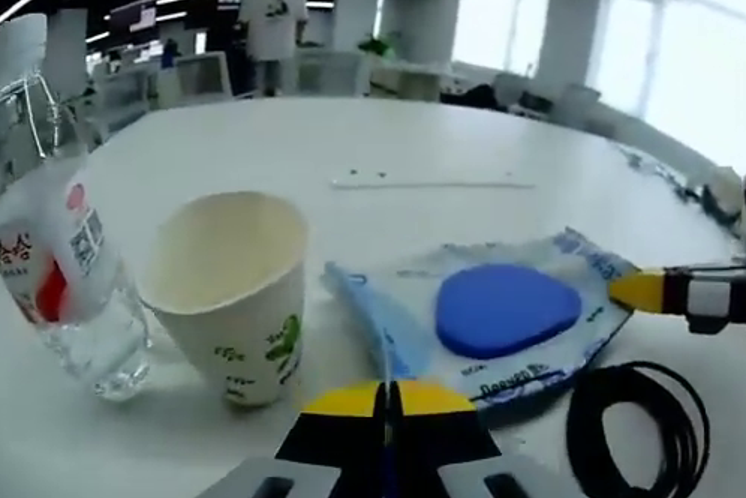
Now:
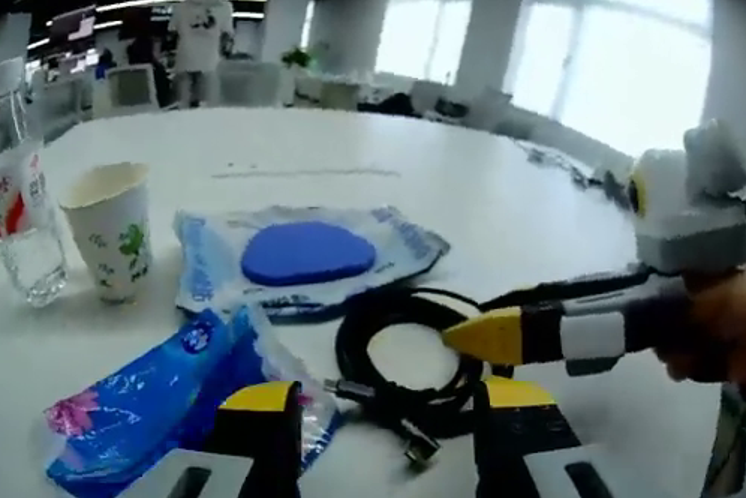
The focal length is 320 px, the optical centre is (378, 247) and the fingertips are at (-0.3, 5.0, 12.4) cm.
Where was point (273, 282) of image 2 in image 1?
[487, 354]
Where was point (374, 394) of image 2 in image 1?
out of view
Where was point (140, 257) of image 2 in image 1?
[293, 352]
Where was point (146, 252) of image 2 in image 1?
[300, 340]
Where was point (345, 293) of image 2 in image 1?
[577, 353]
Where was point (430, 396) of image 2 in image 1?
[661, 495]
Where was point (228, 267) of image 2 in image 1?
[423, 341]
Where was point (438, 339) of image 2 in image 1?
[656, 428]
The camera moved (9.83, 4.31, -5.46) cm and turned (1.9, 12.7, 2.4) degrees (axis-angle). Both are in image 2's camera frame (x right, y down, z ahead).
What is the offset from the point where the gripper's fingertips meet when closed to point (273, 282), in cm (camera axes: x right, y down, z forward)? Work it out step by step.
Match in image 1: (487, 354)
Lens distortion: too large to triangulate
Estimated depth: about 21.4 cm
Right of the camera: about -7.4 cm
Down from the camera: about 2.5 cm
From the fingertips = (right, down, depth) - fingertips = (-7.4, 2.5, 21.4) - (-0.3, 5.0, 12.4) = (-7.1, -2.5, 9.0) cm
Would closing now pinch that exact spot? no
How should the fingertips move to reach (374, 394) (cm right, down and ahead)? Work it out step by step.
Match in image 1: out of view, so can't triangulate
Estimated depth: about 14.8 cm
Right of the camera: about -0.2 cm
Down from the camera: about 7.4 cm
From the fingertips = (right, down, depth) - fingertips = (-0.2, 7.4, 14.8) - (-0.3, 5.0, 12.4) = (0.1, 2.4, 2.4) cm
Would closing now pinch that exact spot? no
